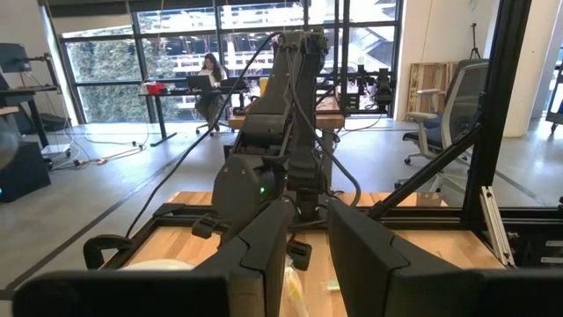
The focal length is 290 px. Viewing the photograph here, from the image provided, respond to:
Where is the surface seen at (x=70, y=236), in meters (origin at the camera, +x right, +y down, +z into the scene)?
(-1.639, 0.579, 2.173)

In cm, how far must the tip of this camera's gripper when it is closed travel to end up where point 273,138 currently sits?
28.5

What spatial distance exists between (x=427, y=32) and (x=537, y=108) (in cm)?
170.4

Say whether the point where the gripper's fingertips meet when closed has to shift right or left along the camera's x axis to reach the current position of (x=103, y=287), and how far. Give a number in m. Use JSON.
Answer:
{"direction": "left", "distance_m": 0.032}

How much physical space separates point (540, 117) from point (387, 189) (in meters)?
2.764

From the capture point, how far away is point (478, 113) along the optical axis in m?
0.544

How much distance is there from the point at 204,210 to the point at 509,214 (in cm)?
71.1

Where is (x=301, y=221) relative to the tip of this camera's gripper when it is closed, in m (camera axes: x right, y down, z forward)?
(0.029, 0.111, 0.507)

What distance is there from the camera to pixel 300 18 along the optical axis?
4.224 metres

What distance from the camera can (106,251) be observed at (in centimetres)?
58.8

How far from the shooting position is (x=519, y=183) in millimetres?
2487

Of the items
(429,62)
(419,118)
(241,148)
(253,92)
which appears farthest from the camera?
(429,62)

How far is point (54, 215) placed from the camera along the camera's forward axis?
2.487 metres

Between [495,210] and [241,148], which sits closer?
[241,148]

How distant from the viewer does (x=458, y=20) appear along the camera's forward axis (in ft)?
12.711

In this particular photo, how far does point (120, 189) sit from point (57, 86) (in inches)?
71.45

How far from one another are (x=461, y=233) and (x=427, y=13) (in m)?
4.267

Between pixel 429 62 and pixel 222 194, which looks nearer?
pixel 222 194

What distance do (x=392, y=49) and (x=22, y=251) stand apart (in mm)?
4806

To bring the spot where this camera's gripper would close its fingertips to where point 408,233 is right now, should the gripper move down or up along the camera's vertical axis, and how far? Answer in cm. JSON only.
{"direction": "down", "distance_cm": 13.8}

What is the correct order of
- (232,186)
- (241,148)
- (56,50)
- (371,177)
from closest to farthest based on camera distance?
1. (232,186)
2. (241,148)
3. (371,177)
4. (56,50)

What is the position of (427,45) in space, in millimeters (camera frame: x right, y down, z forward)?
(2042, -1645, 4014)

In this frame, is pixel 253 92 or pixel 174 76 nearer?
pixel 253 92

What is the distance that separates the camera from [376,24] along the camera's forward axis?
13.862 feet

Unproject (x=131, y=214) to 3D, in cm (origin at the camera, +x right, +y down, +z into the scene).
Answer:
(-131.1, 45.9, 244.5)

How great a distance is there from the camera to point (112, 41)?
14.625 feet

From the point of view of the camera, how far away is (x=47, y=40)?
4.349m
